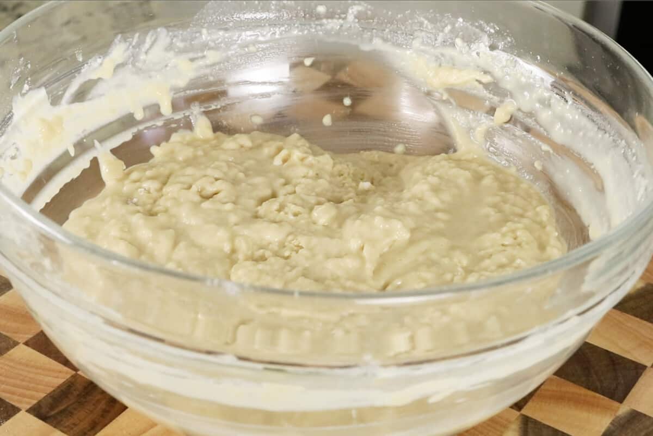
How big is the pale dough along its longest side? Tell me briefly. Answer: About 18.5 cm.
